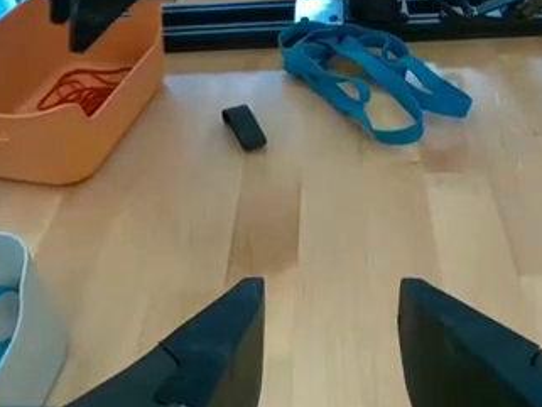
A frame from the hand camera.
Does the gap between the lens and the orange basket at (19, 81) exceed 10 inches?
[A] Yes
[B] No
A
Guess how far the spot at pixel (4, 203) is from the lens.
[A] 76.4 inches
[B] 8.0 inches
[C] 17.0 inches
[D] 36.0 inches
C
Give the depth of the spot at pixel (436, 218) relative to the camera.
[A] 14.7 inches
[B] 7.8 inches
A
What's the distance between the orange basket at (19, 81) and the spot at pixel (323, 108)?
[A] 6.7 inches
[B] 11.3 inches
B
